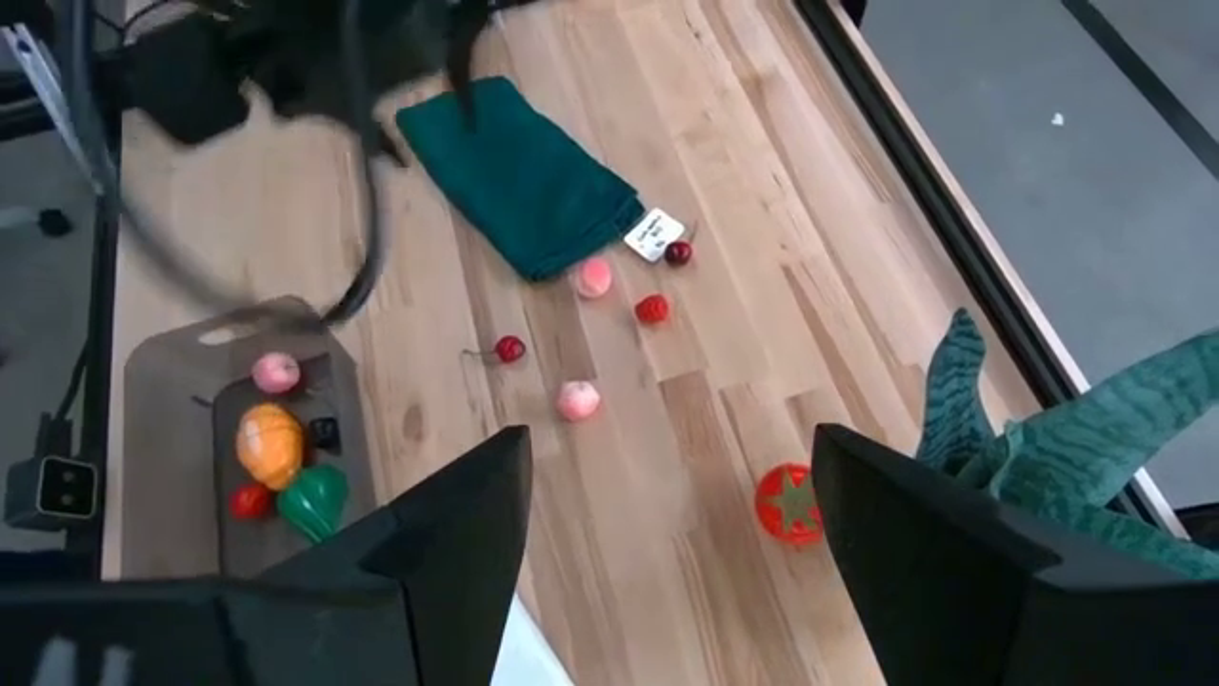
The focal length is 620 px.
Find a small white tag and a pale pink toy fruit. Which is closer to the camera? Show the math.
Small white tag: at (658, 229), depth ~ 55.3 cm
Pale pink toy fruit: at (277, 370), depth ~ 48.8 cm
Comparison: 48.8 < 55.3
Closer to the camera: pale pink toy fruit
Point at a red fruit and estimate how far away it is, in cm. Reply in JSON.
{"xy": [654, 305], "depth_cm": 50.7}
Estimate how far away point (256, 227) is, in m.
0.59
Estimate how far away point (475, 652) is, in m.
0.08
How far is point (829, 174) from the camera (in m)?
0.57
